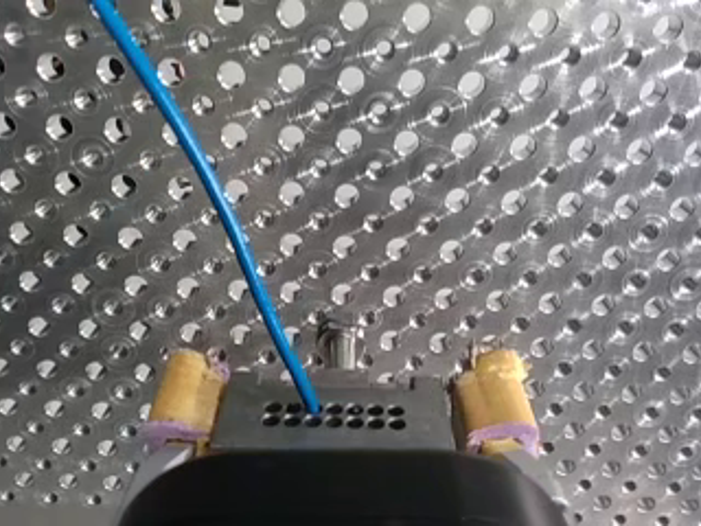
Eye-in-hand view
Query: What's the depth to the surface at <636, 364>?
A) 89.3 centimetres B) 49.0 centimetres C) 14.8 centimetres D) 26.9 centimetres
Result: D
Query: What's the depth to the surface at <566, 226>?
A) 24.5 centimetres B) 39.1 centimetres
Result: A
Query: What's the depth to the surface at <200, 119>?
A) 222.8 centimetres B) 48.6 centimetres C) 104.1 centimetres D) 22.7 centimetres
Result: D
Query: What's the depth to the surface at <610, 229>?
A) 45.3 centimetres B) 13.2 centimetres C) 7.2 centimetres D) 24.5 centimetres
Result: D
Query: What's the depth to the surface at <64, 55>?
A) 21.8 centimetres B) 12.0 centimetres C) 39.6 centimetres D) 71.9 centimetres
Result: A
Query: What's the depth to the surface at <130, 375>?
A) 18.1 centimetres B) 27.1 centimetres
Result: B
